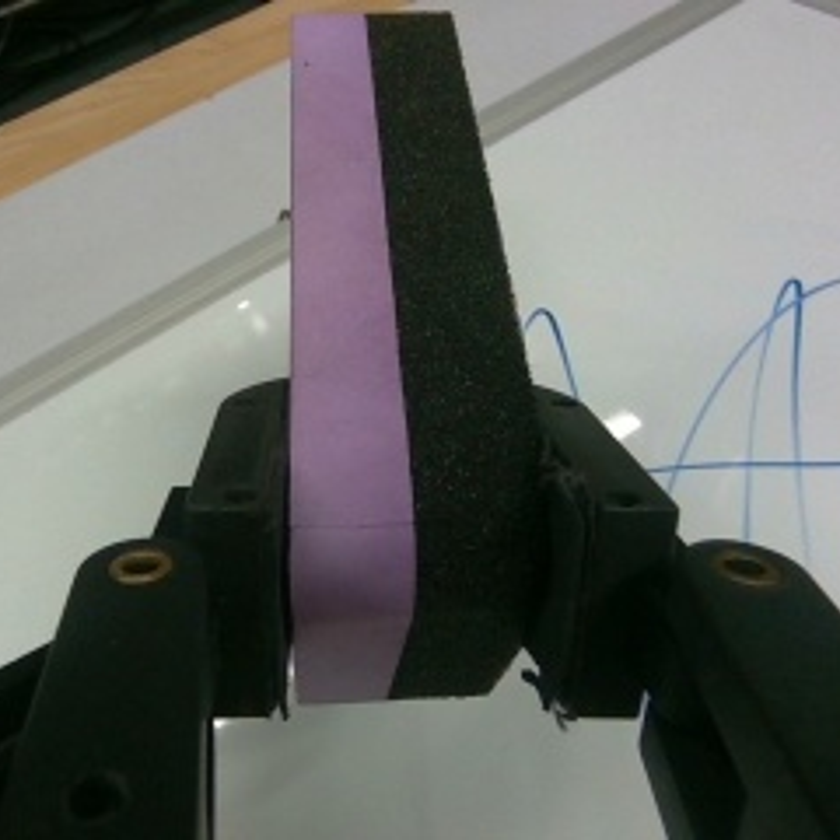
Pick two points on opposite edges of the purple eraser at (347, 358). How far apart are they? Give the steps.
Actual size ≈ 1.1 cm
Opposite edges: (292, 358), (397, 358)
Size in the image = 397 − 292 = 105 px
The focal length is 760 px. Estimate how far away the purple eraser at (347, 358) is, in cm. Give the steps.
Depth = focal length × actual size / size in the image = 760 × 1.1 / 105 = 8.0 cm
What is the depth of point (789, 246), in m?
0.23
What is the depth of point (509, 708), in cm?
16.1
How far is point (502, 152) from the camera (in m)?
0.27
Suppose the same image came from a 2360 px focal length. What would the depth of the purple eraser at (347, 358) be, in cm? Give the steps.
Depth = focal length × actual size / size in the image = 2360 × 1.1 / 105 = 24.7 cm
